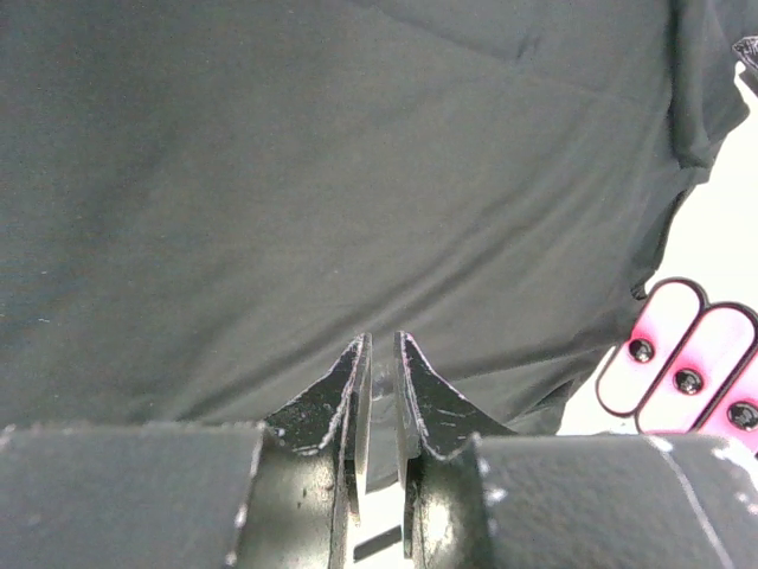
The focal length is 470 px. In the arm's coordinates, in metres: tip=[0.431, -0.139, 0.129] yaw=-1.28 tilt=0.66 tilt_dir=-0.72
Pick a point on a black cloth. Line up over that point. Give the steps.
Black cloth: at (249, 184)
Where the gripper would land: (254, 222)
Gap right in the picture ≈ 0.000 m
Gap up in the picture ≈ 0.021 m
Picture right, in the arm's axes = (cos(yaw), sin(yaw)) = (cos(-1.28), sin(-1.28)) = (0.287, -0.958)
Picture up, in the arm's axes = (-sin(yaw), cos(yaw)) = (0.958, 0.287)
Move = gap right × picture right + gap up × picture up = 0.000 × (0.287, -0.958) + 0.021 × (0.958, 0.287) = (0.020, 0.006) m
New position = tip + move = (0.431, -0.139) + (0.020, 0.006) = (0.451, -0.133) m
Length of the move = √(0.020² + 0.006²) = 0.021 m
Lined up before moving (within 0.02 m)? 0.021 ≥ 0.02, so no
